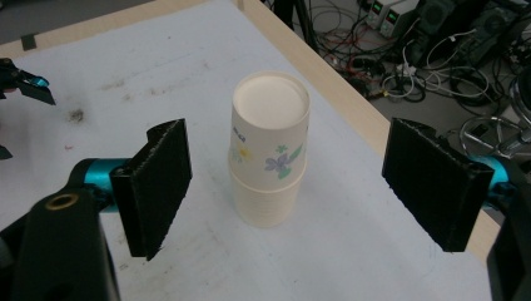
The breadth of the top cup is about 0.053 metres.
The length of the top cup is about 0.096 metres.
